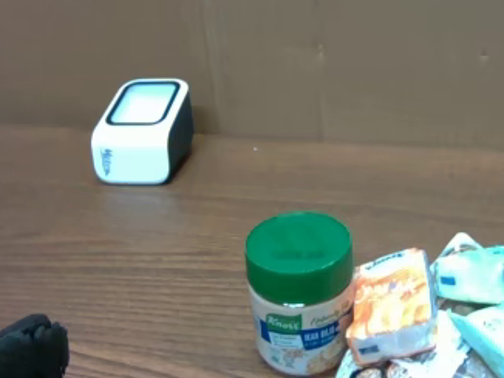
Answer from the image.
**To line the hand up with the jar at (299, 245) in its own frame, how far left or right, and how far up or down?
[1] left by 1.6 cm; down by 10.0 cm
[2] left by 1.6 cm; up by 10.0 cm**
1

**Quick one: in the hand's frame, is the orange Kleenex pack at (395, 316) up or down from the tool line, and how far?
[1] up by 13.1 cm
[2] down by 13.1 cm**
2

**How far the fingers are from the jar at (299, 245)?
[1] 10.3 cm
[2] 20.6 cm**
2

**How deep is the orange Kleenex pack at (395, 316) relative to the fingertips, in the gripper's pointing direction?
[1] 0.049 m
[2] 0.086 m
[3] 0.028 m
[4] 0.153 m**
4

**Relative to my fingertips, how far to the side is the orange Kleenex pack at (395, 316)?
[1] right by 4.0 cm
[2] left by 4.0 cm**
1

